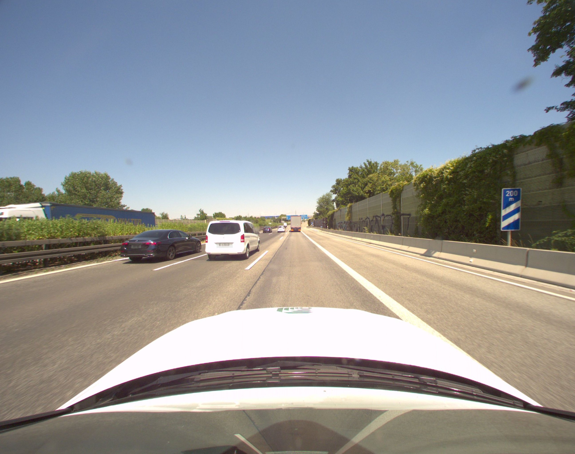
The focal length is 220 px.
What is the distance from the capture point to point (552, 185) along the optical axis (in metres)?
7.20

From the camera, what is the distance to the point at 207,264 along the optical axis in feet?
29.5

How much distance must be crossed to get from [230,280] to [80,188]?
166ft

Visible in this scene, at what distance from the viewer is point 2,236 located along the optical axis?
7.51 metres

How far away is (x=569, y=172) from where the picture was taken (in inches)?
261

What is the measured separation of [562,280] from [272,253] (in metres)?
10.4

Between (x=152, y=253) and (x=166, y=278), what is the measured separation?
3.16 m

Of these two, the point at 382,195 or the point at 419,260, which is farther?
the point at 382,195

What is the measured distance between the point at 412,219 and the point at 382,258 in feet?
25.8

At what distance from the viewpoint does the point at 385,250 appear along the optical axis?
508 inches

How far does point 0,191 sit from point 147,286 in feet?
159

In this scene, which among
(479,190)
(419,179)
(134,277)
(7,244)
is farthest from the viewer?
(419,179)

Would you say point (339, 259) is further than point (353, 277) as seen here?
Yes

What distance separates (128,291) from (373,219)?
74.8ft

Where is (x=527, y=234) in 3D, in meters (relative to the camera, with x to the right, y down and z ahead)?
(8.80, 0.31, 8.03)

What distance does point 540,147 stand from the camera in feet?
24.7

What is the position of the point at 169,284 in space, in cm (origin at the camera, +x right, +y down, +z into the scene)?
(-328, 157, 580)

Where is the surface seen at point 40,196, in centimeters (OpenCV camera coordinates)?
(-3402, -398, 2919)

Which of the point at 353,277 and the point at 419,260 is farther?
the point at 419,260

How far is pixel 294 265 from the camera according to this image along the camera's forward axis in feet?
26.7

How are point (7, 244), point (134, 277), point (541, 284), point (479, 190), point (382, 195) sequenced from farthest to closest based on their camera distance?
point (382, 195)
point (479, 190)
point (7, 244)
point (134, 277)
point (541, 284)

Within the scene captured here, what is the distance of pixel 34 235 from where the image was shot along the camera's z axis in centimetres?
849

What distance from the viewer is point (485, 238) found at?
963 centimetres
